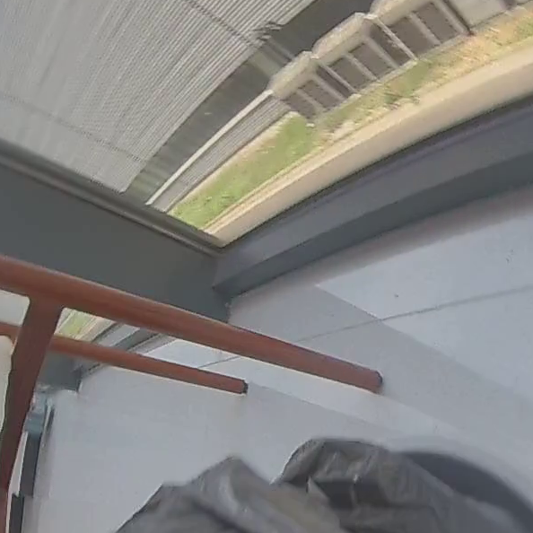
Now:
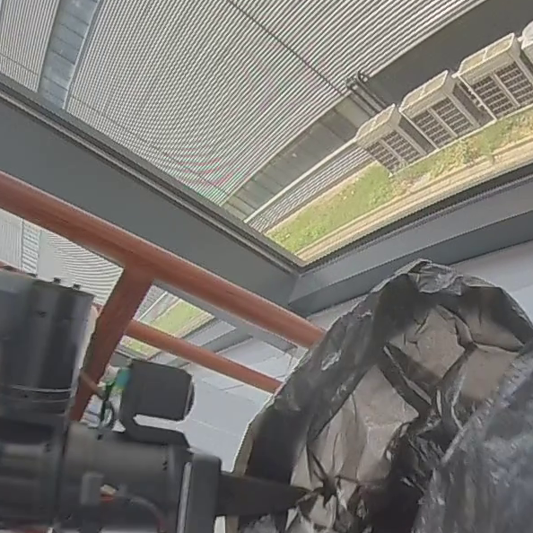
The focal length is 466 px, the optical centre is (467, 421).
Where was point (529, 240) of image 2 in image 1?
[455, 206]
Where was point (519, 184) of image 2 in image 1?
[439, 149]
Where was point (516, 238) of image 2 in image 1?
[441, 204]
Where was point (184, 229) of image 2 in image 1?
[97, 223]
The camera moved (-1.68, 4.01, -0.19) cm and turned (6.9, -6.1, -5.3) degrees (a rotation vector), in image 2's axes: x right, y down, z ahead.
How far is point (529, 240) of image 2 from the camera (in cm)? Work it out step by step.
Match in image 1: (455, 206)
Lens distortion: too large to triangulate
Depth by eye ≈ 61.4 cm
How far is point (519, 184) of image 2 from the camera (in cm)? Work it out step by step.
Match in image 1: (439, 149)
Lens distortion: too large to triangulate
Depth by eye ≈ 60.8 cm
